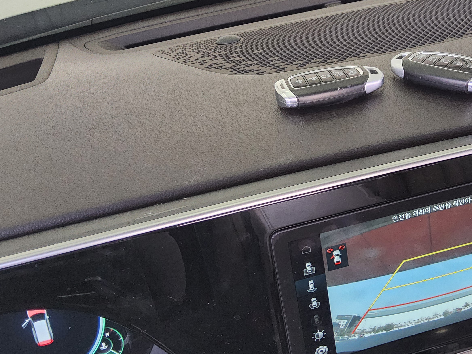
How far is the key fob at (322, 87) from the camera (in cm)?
43.1
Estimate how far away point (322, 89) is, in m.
0.42
